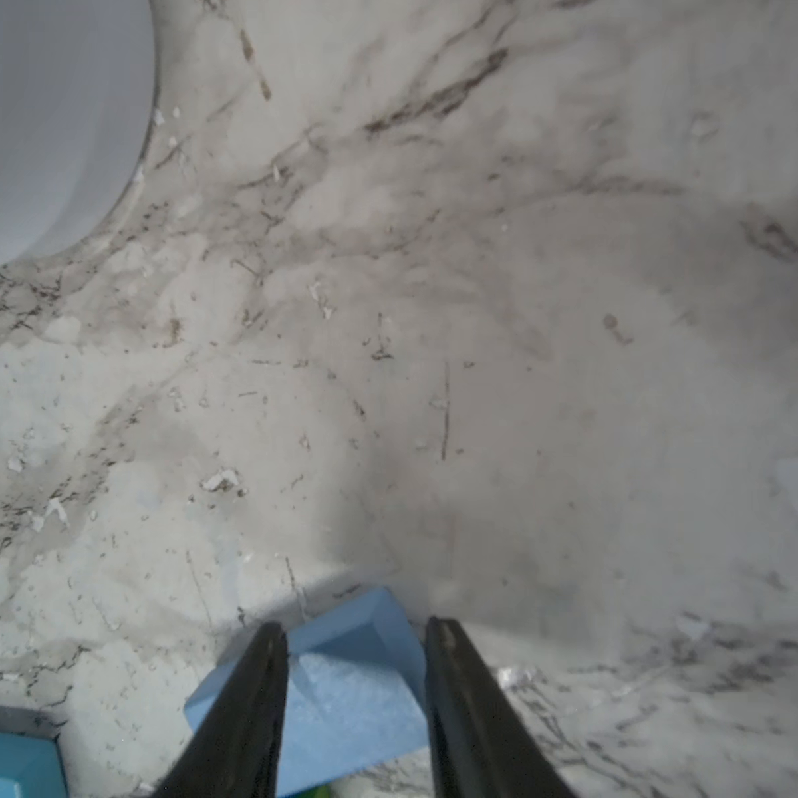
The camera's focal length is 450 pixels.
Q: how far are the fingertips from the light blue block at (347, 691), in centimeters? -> I estimate 0.9 centimetres.
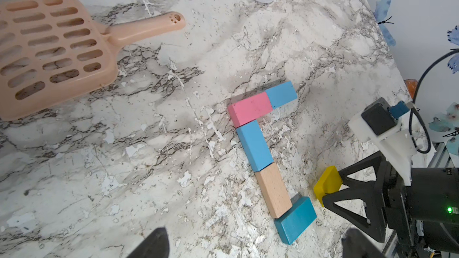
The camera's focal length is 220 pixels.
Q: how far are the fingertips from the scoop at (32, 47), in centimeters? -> I estimate 23.0 centimetres.
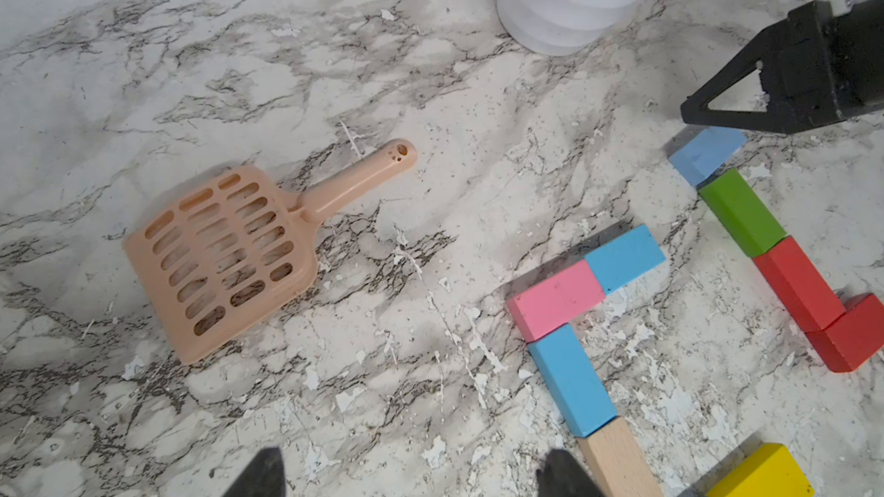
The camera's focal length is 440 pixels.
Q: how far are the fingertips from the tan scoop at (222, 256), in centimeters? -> I estimate 20.4 centimetres.
